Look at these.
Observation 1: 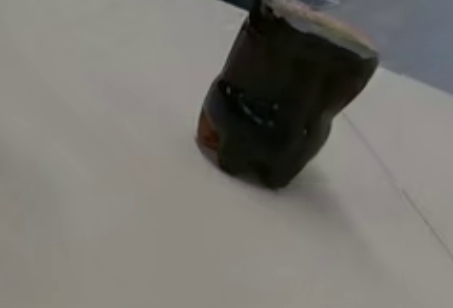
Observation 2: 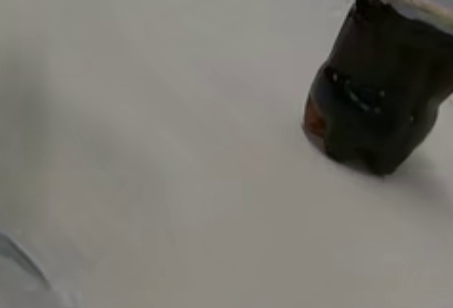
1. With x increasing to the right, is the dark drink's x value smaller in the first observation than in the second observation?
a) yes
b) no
a
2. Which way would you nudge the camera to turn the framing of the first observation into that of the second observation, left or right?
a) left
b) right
a
